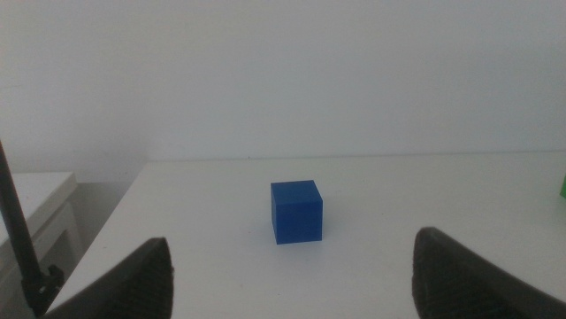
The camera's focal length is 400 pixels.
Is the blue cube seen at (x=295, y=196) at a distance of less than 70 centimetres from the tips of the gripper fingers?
Yes.
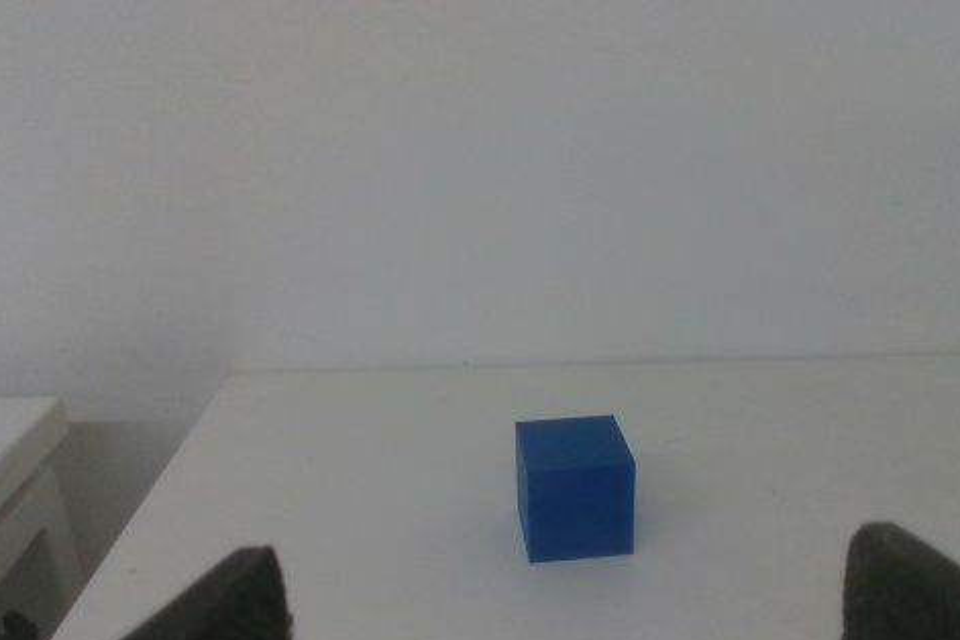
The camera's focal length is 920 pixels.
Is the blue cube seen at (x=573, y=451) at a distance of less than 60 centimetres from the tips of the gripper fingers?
Yes.
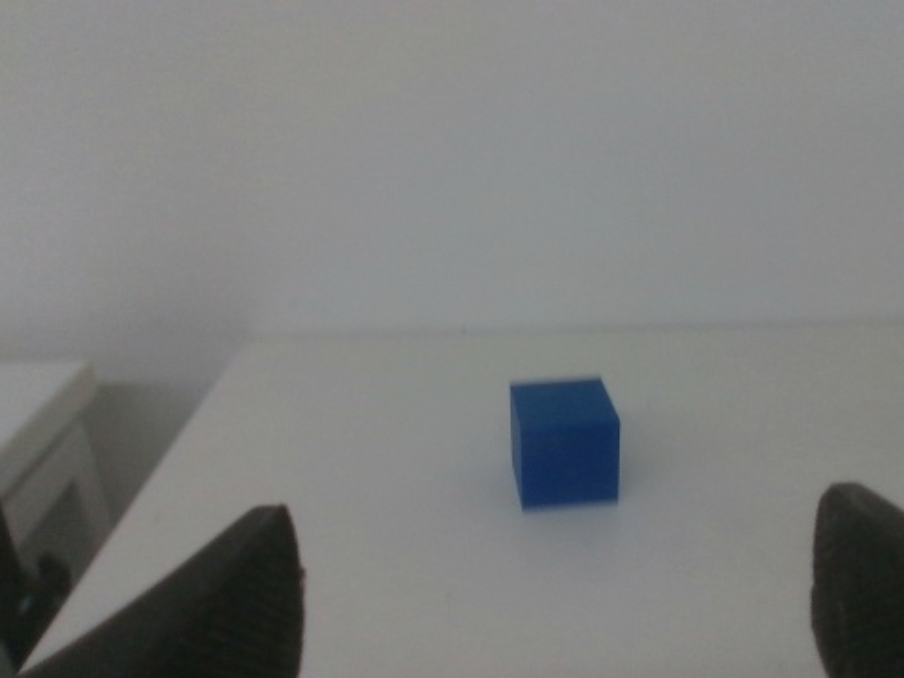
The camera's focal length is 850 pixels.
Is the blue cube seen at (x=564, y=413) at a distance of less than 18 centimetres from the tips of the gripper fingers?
No.
